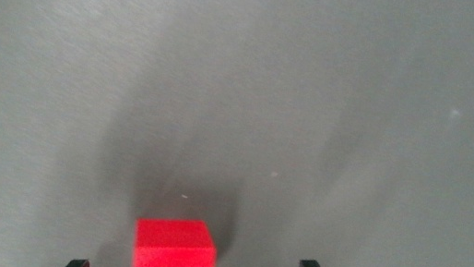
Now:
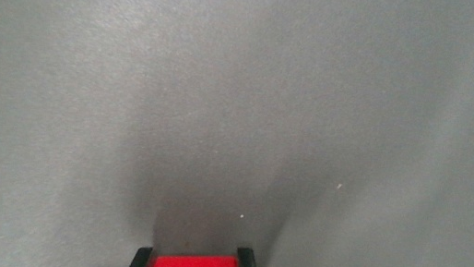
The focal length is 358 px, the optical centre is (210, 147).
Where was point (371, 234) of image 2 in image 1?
[299, 217]
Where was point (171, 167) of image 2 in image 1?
[121, 148]
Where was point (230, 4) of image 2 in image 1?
[182, 2]
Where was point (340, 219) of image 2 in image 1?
[273, 202]
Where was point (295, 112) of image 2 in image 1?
[237, 105]
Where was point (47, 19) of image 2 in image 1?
[9, 4]
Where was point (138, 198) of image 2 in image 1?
[90, 175]
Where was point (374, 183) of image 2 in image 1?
[304, 172]
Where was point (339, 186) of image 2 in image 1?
[273, 173]
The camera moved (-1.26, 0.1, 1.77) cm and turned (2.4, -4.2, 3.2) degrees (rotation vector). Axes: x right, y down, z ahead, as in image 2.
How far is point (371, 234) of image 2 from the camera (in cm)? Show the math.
In image 1: (299, 217)
Lens distortion: small
With the camera's turn undone = (299, 217) rotated by (-2.4, 4.2, -3.2) degrees = (333, 228)
Parallax in x = 333 - 371 = -38 px
Pixels from centre = 333 - 210 = 123 px
Depth = (focal length · move right - pixels from centre · move ahead) / parallax = (358 · (-1.26) - 123 · 1.77) / (-38) = (-451.08 - 217.71) / (-38) = -668.79 / (-38) = 17.6 cm
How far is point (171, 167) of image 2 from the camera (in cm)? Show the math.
In image 1: (121, 148)
Lens distortion: small
With the camera's turn undone = (121, 148) rotated by (-2.4, 4.2, -3.2) degrees = (149, 167)
Parallax in x = 149 - 171 = -22 px
Pixels from centre = 149 - 210 = -61 px
Depth = (focal length · move right - pixels from centre · move ahead) / parallax = (358 · (-1.26) - (-61) · 1.77) / (-22) = (-451.08 - (-107.97)) / (-22) = -343.11 / (-22) = 15.6 cm
